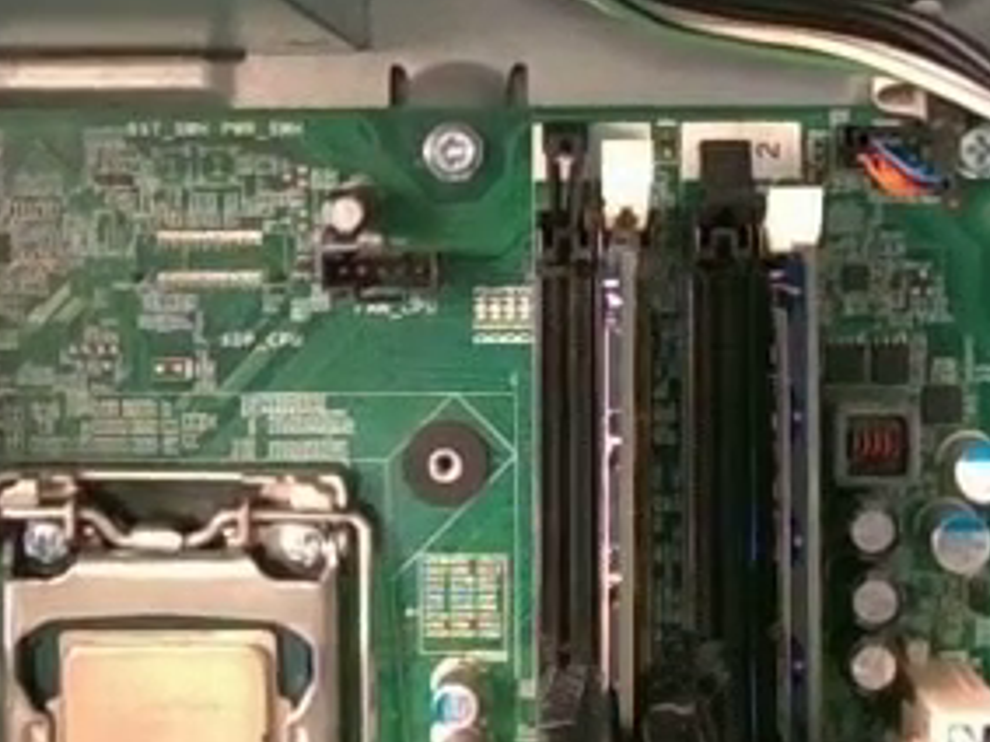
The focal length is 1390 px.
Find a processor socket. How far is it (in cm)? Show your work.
Location: (187, 607)
Edge pixels: (4, 707), (367, 687)
Apparent size = sqrt((367 - 4)^2 + (707 - 687)^2) = 364 px
Physical size: about 4.9 cm
Depth = focal length * physical size / apparent size = 1390 * 4.9 / 364 = 18.7 cm
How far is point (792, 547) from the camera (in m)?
0.170
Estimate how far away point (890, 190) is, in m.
0.189
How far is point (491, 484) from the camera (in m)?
0.191
